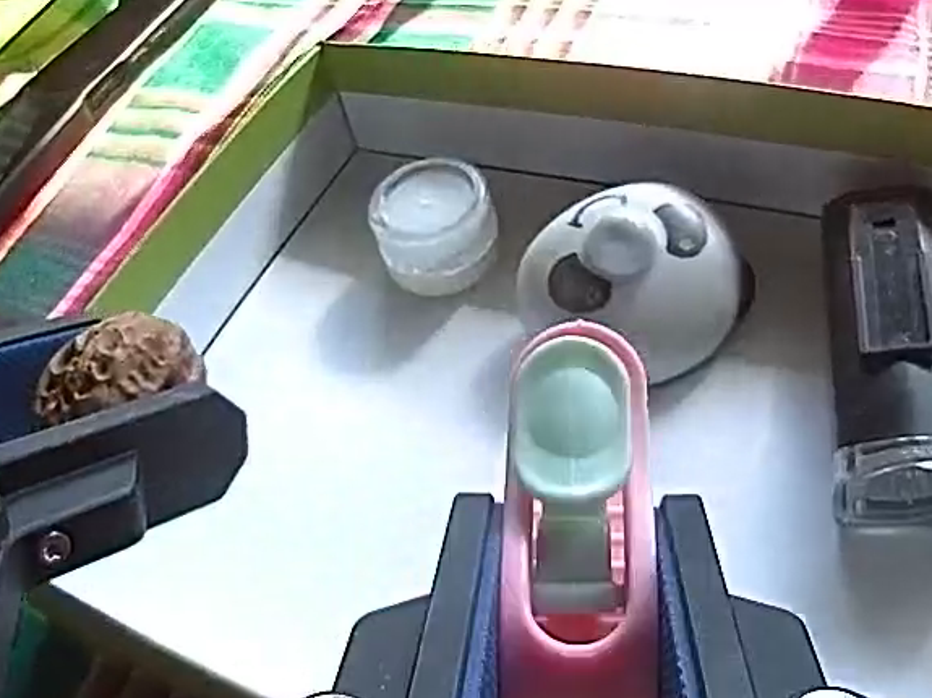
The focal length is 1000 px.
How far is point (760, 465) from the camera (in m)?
0.179
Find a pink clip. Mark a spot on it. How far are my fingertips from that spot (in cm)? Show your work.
Where the fingertips would meet: at (572, 551), depth ~ 12.9 cm
Pink clip: at (576, 501), depth ~ 11.2 cm
Forward = object depth - fingertip depth = 11.2 - 12.9 = -1.7 cm
Right of the fingertips ~ 0.0 cm
Down from the fingertips ~ -1.1 cm
Total distance = sqrt(forward**2 + right**2 + down**2) = sqrt((-1.7)**2 + 0.0**2 + (-1.1)**2) = 2.0 cm
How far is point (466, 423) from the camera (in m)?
0.196
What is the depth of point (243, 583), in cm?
17.7
